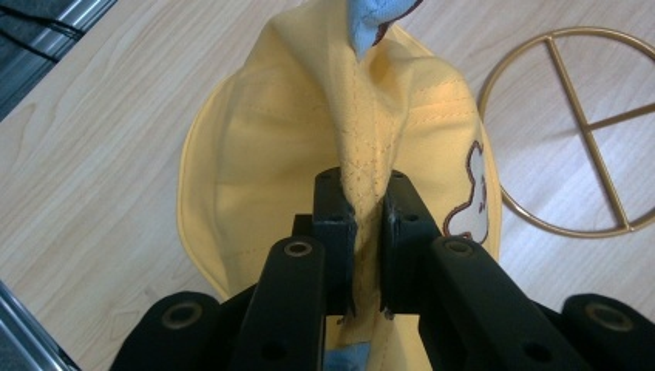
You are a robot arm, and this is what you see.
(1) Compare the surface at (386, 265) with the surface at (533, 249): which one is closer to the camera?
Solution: surface at (386, 265)
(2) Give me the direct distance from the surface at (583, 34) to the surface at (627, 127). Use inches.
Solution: 3.1
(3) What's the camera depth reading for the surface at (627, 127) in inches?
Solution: 9.9
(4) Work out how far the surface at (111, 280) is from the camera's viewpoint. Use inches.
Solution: 10.4
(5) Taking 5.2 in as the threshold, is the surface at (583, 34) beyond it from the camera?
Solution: Yes
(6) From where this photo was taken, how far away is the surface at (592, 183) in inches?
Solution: 9.8
